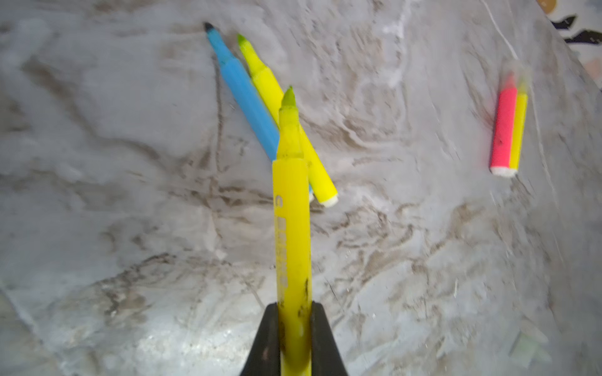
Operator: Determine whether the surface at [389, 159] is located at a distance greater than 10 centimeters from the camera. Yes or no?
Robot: Yes
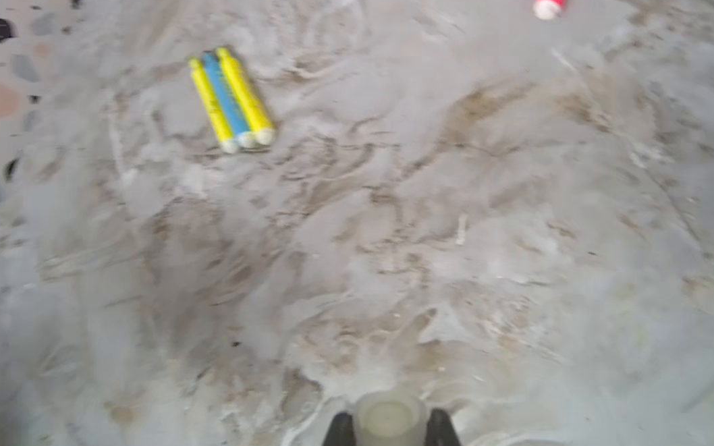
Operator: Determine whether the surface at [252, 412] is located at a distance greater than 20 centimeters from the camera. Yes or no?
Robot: Yes
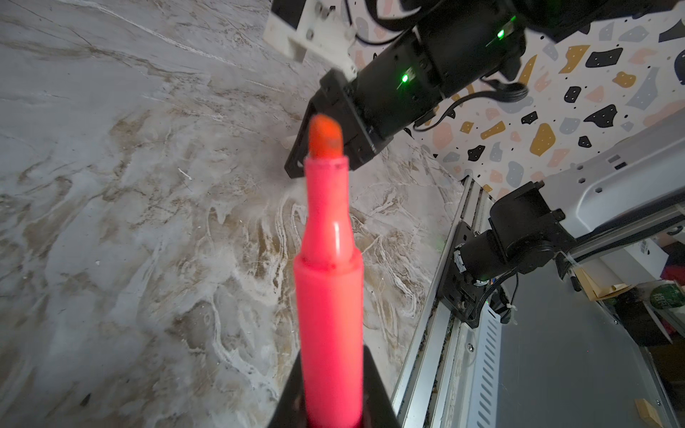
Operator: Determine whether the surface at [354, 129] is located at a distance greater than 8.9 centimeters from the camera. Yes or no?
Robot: Yes
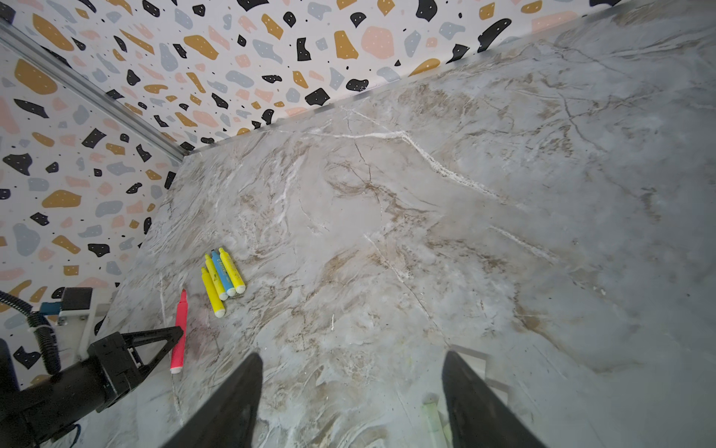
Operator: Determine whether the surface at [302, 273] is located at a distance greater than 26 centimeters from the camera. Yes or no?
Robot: Yes
